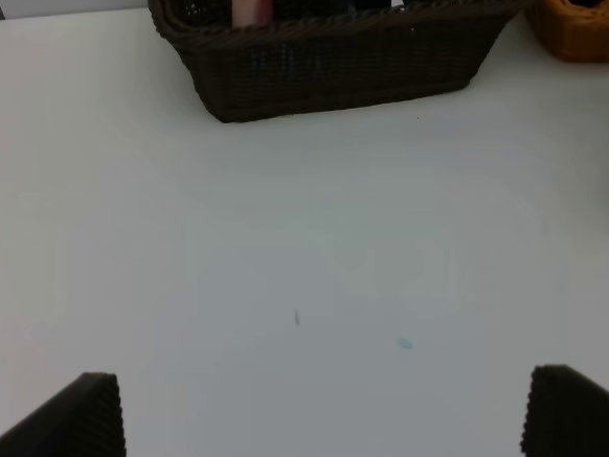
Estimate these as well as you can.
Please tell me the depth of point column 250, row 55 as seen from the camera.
Estimated at 18.1 in.
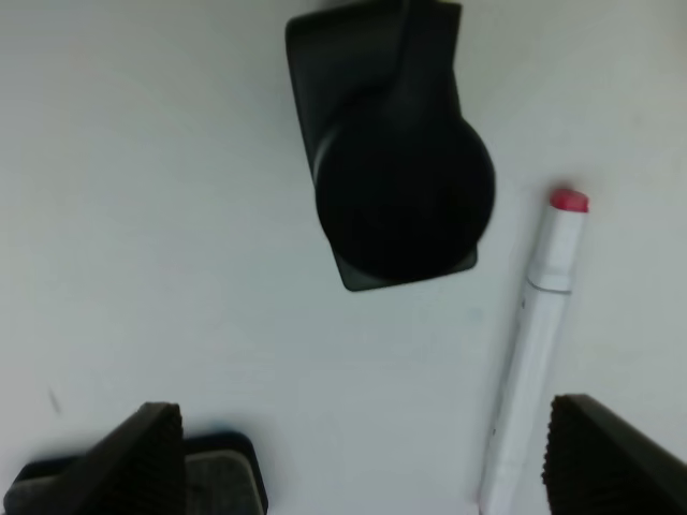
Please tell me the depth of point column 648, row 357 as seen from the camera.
Estimated at 11.0 in.
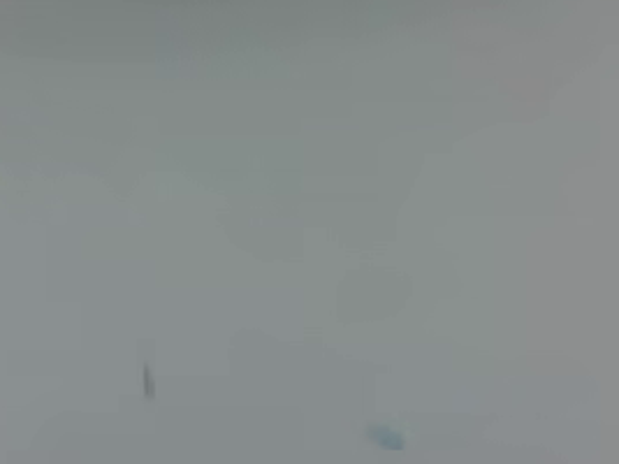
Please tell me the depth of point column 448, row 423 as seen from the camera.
Estimated at 16.3 in.
